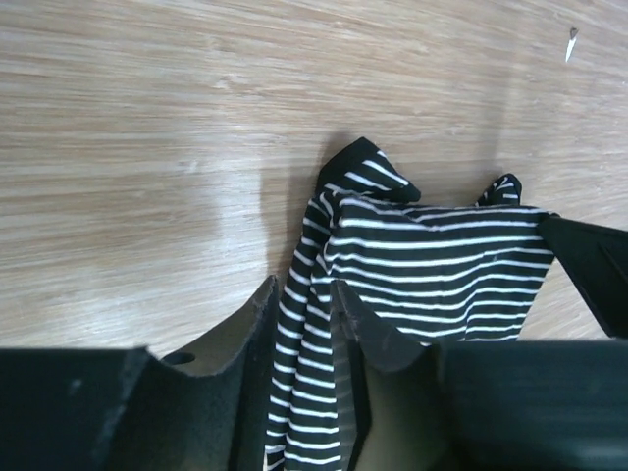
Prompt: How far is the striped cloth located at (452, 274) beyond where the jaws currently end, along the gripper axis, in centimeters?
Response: Looks like 5.1 centimeters.

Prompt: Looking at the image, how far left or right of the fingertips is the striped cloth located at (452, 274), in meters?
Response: 0.088 meters right to line up with the striped cloth located at (452, 274).

